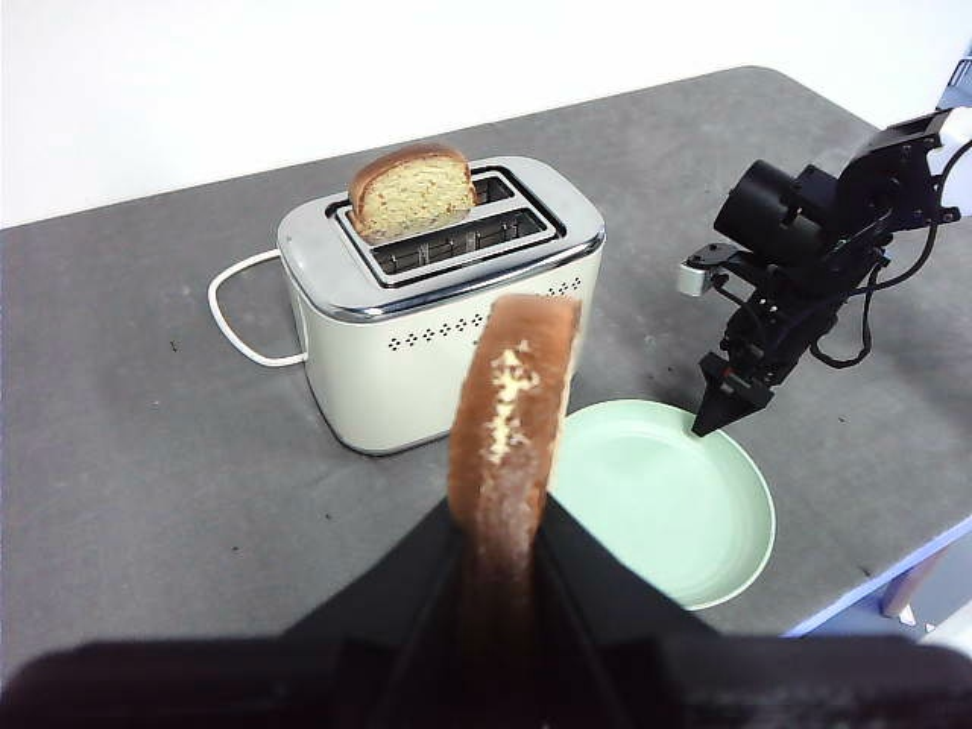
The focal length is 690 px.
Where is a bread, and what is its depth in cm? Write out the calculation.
Pixel: (416, 189)
Endpoints: (352, 205), (469, 174)
Span in pixels = sqrt((469 - 352)^2 + (205 - 174)^2) = 121 px
True span: about 9.6 cm
Depth = focal length * true span / span in pixels = 690 * 9.6 / 121 = 54.7 cm
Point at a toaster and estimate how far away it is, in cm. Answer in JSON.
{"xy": [389, 315], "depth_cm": 47.3}
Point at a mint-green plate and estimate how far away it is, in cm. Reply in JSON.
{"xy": [673, 500], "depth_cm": 57.6}
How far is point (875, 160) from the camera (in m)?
0.45
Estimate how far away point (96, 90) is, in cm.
75.2
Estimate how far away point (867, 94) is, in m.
1.43
